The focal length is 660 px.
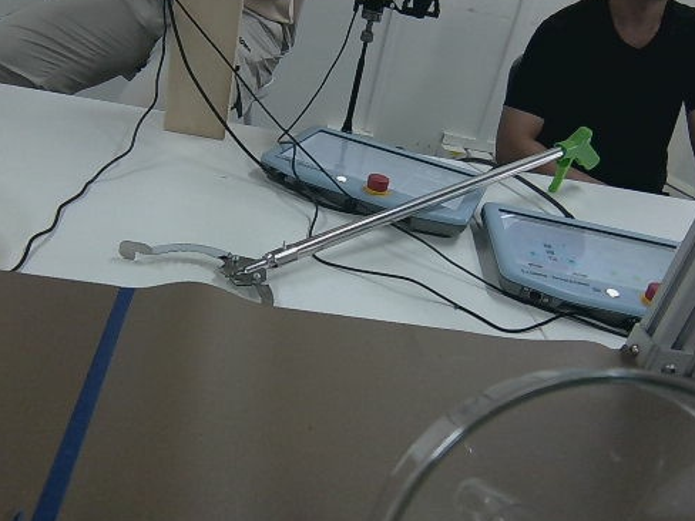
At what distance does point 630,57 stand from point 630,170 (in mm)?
259

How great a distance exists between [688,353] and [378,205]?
43.6 centimetres

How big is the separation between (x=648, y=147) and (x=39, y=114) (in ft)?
4.294

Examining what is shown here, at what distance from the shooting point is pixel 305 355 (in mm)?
418

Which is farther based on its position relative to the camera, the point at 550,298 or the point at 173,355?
the point at 550,298

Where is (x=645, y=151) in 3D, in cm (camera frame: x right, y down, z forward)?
(69.3, -25.4, 157.4)

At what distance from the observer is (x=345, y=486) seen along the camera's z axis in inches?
13.10

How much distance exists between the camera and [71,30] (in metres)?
1.245

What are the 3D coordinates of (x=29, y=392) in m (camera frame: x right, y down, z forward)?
(-0.166, 0.069, 0.338)

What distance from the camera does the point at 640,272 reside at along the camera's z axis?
2.703ft

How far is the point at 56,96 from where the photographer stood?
101.4 cm

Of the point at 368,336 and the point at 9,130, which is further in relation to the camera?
the point at 9,130

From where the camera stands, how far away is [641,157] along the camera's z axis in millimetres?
1576

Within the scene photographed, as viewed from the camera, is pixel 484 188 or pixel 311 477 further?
pixel 484 188

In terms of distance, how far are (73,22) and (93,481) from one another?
3.841 ft

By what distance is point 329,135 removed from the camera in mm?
1028

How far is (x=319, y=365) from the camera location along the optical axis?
1.354 feet

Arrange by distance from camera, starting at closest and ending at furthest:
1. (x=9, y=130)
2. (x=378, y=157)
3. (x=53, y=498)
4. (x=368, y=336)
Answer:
(x=53, y=498), (x=368, y=336), (x=9, y=130), (x=378, y=157)

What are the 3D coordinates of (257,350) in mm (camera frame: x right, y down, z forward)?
(-56, 56, 410)

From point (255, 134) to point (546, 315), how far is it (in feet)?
1.780

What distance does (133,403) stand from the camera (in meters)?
0.348

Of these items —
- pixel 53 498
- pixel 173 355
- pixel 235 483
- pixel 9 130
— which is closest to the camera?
pixel 53 498

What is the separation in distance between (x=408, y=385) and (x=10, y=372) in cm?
22.8
